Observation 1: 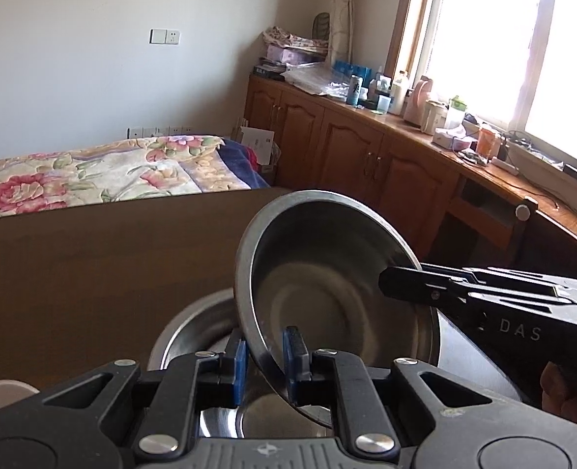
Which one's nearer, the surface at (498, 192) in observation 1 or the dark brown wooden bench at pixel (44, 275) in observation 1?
dark brown wooden bench at pixel (44, 275) in observation 1
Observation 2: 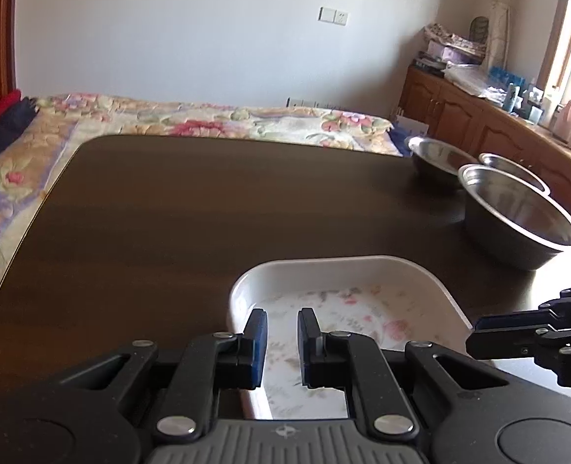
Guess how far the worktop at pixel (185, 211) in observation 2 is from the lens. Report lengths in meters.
0.333
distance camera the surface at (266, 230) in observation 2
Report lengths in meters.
0.332
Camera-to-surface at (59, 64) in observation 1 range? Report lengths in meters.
1.539
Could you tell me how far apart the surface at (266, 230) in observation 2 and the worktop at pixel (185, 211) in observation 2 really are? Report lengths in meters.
0.077
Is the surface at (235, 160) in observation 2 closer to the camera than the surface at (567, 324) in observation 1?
no
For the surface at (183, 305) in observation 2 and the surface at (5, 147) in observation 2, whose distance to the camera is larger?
surface at (5, 147) in observation 2
